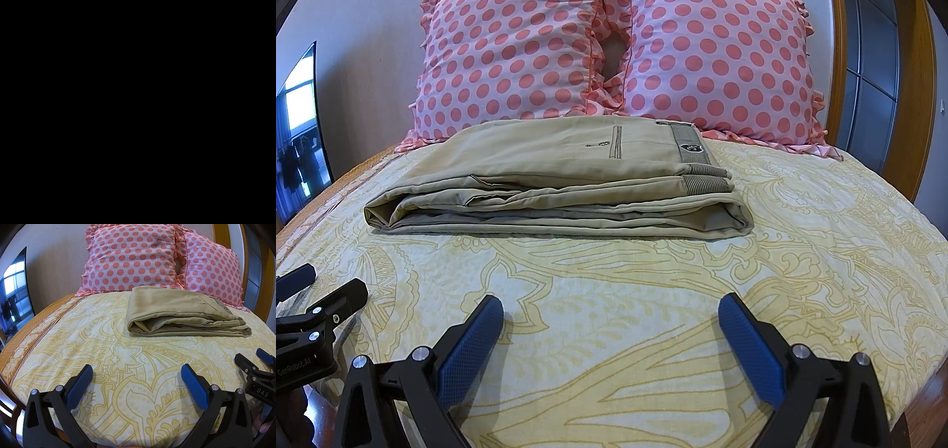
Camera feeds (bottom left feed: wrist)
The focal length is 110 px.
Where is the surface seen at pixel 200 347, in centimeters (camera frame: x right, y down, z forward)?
(10.0, 1.7, 14.7)

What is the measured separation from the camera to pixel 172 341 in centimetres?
16.2

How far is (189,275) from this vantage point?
16.01 inches

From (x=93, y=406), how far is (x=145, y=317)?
14.0 centimetres

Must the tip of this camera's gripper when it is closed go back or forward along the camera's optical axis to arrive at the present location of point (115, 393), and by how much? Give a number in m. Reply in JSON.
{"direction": "back", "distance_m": 0.035}

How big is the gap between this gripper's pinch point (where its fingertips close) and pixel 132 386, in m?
0.03

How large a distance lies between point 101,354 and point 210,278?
0.53 m

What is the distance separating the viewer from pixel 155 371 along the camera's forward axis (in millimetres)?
118

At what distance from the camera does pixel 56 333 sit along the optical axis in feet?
0.59

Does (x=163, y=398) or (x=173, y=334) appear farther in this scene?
(x=173, y=334)

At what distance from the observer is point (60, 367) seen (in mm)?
114

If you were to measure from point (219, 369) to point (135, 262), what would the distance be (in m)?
0.46

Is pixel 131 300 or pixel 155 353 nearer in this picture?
pixel 155 353

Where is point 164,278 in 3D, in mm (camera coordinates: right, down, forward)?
(112, -253, 396)

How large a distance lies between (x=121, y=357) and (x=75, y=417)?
0.10m

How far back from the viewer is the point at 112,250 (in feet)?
1.15

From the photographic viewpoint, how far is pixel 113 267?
1.237 feet

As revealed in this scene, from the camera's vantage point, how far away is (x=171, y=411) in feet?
0.26

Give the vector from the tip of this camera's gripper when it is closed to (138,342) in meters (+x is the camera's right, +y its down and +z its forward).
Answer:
(0.001, -0.026, 0.029)

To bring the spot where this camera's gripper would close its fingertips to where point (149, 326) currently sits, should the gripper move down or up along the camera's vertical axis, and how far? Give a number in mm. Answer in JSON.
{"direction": "up", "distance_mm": 51}

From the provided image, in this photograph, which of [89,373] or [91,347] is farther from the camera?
[91,347]

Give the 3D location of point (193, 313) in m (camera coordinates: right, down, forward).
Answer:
(0.097, -0.042, 0.166)

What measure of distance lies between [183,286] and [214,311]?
1.054 feet

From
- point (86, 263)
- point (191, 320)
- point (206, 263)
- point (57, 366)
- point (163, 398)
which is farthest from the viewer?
point (86, 263)

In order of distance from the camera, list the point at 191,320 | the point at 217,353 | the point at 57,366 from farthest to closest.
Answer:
1. the point at 191,320
2. the point at 217,353
3. the point at 57,366

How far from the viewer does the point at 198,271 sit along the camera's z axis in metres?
0.37

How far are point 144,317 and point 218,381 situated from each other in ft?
0.47
